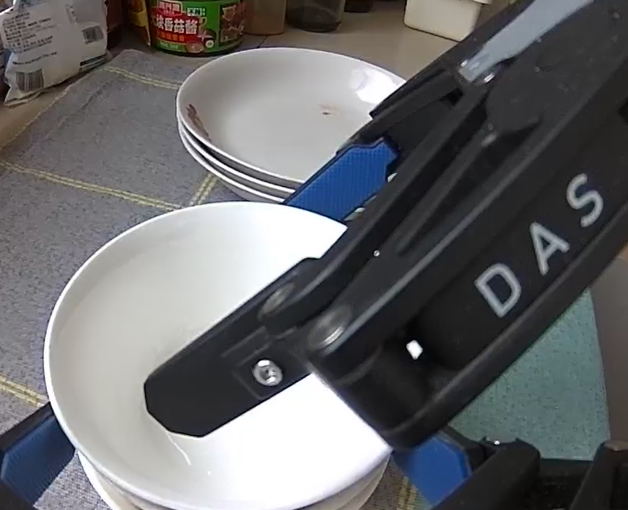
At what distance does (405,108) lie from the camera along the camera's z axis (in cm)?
16.3

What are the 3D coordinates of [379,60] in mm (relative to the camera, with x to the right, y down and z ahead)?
(72, -201, 541)

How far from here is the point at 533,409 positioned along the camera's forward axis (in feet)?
0.861

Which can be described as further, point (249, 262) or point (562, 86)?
point (249, 262)

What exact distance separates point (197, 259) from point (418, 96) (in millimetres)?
88

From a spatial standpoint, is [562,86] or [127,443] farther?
[127,443]

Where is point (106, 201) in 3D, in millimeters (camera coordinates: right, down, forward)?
(-129, -34, 322)

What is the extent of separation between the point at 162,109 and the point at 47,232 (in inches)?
6.13

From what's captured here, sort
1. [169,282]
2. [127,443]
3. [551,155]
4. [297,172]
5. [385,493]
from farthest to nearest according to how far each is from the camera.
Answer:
[297,172]
[385,493]
[169,282]
[127,443]
[551,155]

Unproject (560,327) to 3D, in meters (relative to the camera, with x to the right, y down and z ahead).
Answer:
(0.152, 0.042, 0.307)

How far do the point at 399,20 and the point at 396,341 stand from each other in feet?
2.199

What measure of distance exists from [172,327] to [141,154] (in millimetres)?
228

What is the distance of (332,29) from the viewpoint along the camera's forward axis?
0.579 meters

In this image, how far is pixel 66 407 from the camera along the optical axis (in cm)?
12.0

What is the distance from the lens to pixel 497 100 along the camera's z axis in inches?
3.43

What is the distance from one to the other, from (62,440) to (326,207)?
0.113 meters

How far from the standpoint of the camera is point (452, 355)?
0.064 metres

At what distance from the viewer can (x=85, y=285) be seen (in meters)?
0.151

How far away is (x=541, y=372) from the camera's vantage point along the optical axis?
0.281 m

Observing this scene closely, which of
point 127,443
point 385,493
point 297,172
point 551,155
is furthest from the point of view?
point 297,172

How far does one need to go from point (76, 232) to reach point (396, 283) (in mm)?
280

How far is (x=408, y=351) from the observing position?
2.56 inches
